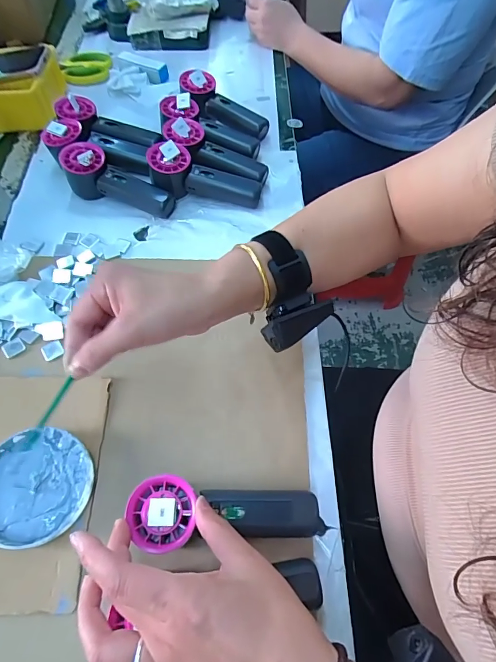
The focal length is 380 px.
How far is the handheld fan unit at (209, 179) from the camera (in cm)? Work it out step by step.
Edges: (145, 153), (257, 207)
True span ≈ 17.1 cm
Span in the image = sqrt((257 - 145)^2 + (207 - 153)^2) = 124 px
Depth = focal length * true span / span in the image = 380 * 17.1 / 124 = 52.4 cm
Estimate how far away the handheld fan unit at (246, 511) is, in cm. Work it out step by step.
Edges: (124, 518), (316, 497)
True span ≈ 16.5 cm
Span in the image = sqrt((316 - 124)^2 + (518 - 497)^2) = 193 px
Depth = focal length * true span / span in the image = 380 * 16.5 / 193 = 32.5 cm
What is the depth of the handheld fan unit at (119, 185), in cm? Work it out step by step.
Edges: (63, 148), (166, 218)
True span ≈ 17.1 cm
Span in the image = sqrt((166 - 63)^2 + (218 - 148)^2) = 125 px
Depth = focal length * true span / span in the image = 380 * 17.1 / 125 = 52.0 cm
